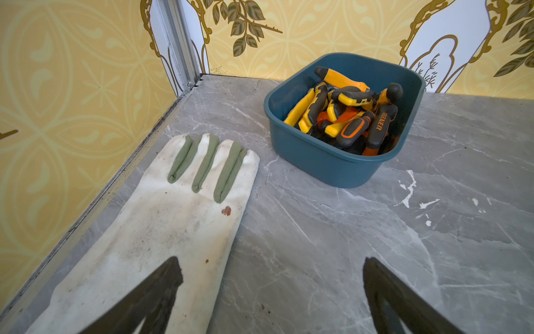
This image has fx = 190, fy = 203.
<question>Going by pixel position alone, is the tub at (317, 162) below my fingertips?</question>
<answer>No.</answer>
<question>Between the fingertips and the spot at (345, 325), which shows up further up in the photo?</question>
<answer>In the photo, the fingertips appear further up.</answer>
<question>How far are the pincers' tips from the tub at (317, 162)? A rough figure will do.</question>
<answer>Close to 137 millimetres.</answer>
